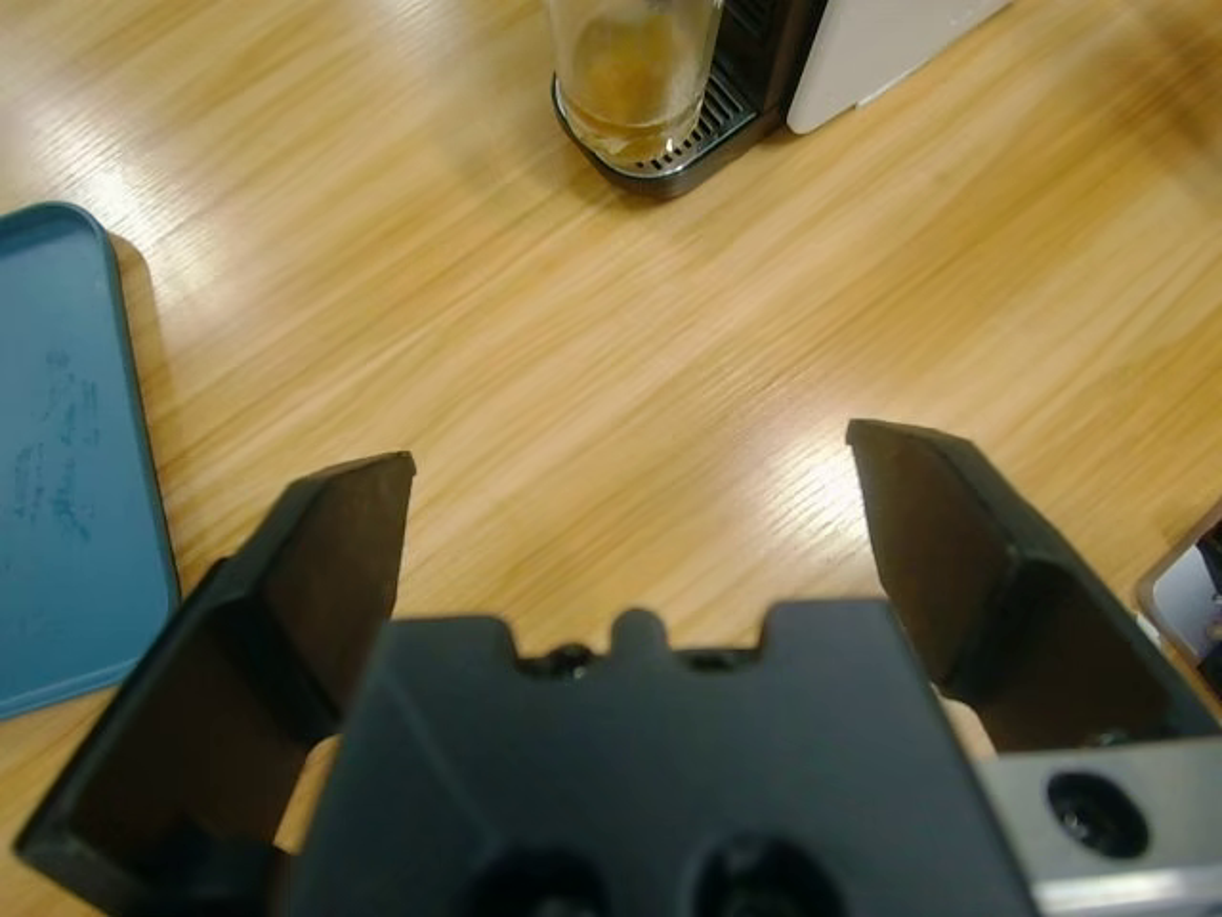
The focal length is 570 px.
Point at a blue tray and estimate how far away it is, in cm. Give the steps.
Position in the image: (86, 562)
Endpoints: (89, 216), (89, 690)
Apparent span = 690 - 216 = 474 px
Physical span: about 22.8 cm
Depth = focal length * physical span / apparent span = 570 * 22.8 / 474 = 27.4 cm
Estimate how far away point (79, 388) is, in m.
0.266
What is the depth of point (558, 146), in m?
0.290
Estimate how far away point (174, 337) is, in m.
0.272
